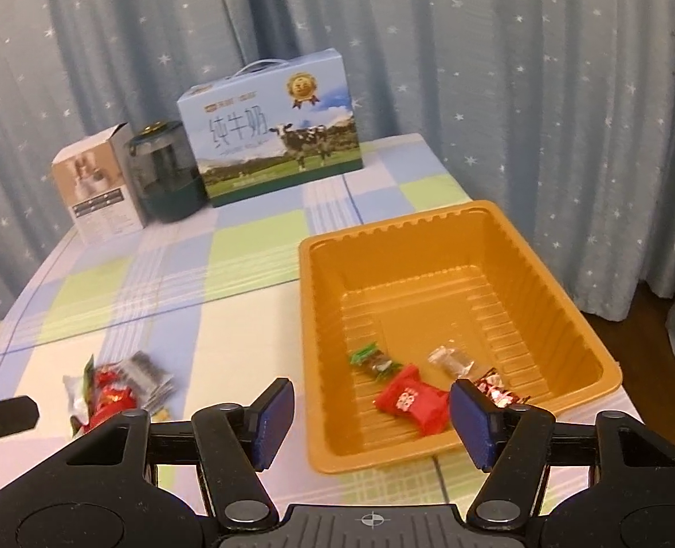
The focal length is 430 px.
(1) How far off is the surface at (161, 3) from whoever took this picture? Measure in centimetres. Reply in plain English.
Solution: The surface at (161, 3) is at a depth of 73.3 cm.
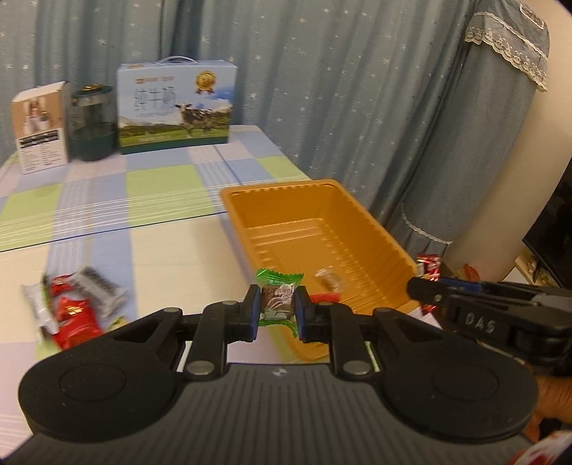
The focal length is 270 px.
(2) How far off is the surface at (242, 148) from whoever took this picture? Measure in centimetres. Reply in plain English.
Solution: The surface at (242, 148) is at a depth of 65.4 cm.
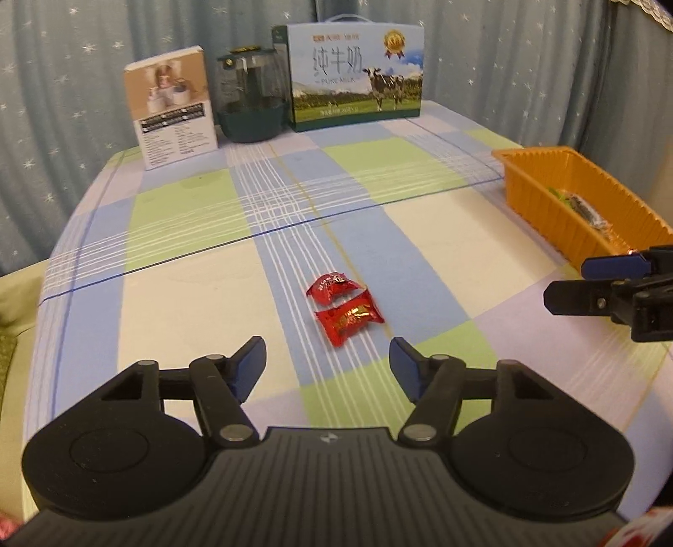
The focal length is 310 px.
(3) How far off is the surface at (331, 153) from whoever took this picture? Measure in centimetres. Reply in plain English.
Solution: The surface at (331, 153) is at a depth of 46.2 cm.
